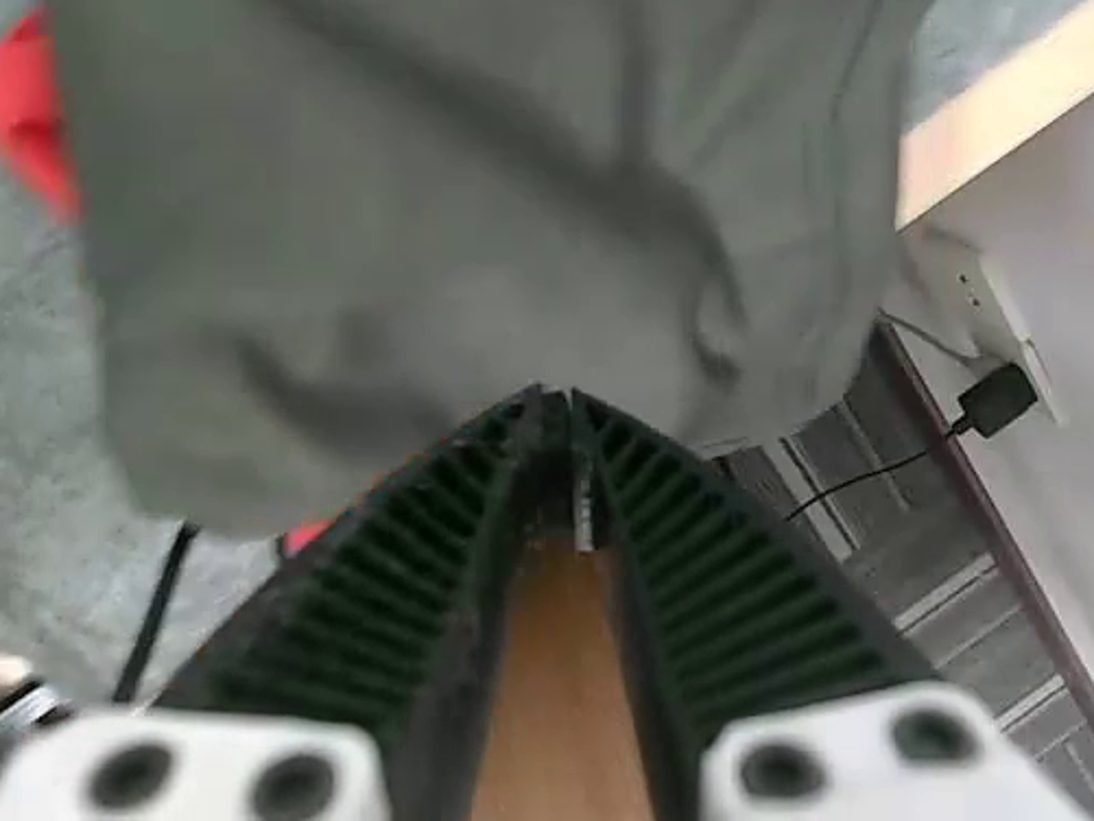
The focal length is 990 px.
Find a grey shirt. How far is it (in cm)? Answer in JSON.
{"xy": [498, 101], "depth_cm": 22.5}
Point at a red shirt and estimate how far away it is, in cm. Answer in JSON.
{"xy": [18, 110], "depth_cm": 20.4}
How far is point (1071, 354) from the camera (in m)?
0.650
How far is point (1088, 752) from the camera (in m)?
1.184
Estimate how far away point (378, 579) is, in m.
0.096
